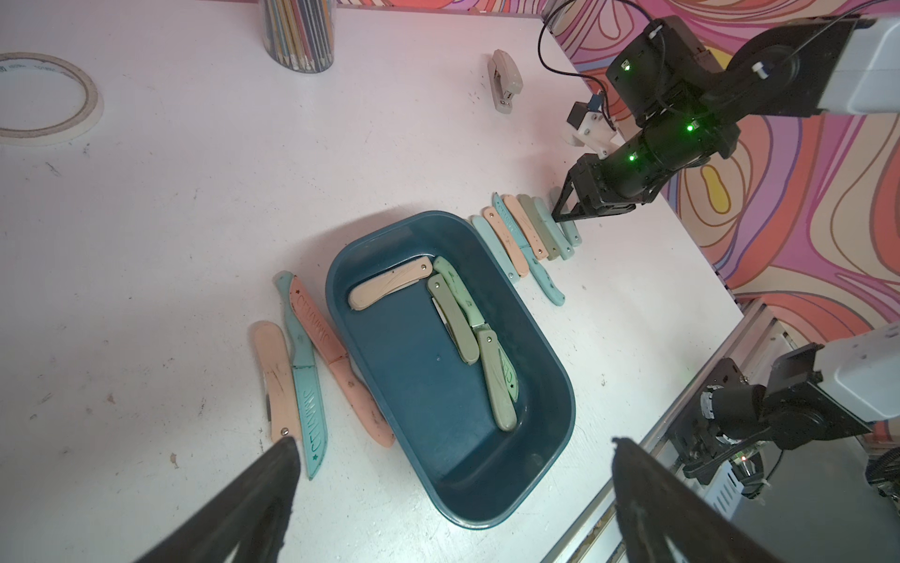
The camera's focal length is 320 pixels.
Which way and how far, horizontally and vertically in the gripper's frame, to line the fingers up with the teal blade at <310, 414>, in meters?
left 0.12 m, down 0.13 m
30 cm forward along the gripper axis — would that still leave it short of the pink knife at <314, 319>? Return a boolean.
false
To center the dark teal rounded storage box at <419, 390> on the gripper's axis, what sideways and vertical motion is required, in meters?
left 0.03 m, down 0.14 m
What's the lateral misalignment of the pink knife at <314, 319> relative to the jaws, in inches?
left 5 in
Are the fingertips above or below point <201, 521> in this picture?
above
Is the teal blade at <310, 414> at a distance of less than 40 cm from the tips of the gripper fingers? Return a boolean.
true
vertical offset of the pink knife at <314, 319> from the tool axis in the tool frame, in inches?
down 3 in
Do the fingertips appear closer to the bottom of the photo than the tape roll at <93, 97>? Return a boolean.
true
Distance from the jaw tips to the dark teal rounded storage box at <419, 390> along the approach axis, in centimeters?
roughly 16 cm
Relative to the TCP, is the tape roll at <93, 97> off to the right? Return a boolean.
false
